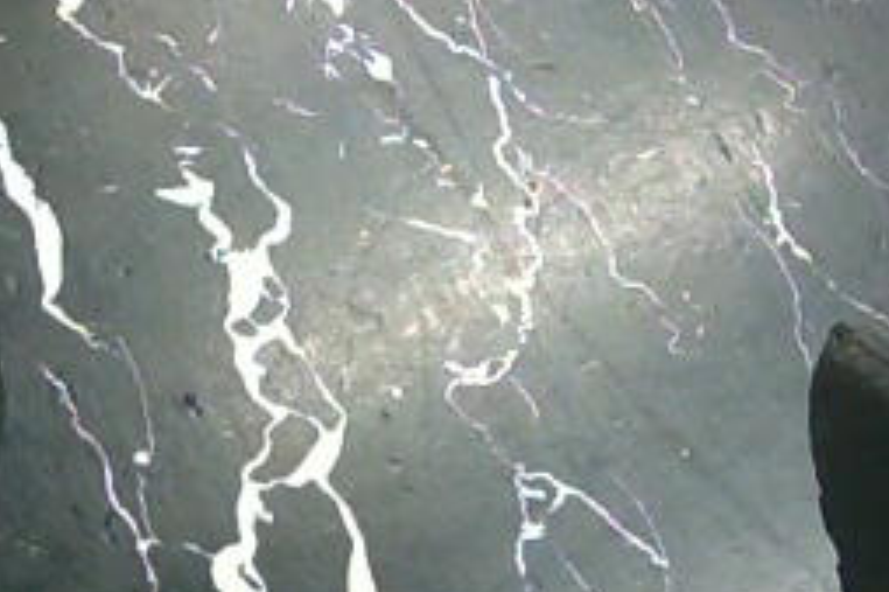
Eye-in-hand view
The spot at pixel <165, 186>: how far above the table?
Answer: 0.0 in
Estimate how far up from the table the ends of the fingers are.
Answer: 7.1 in
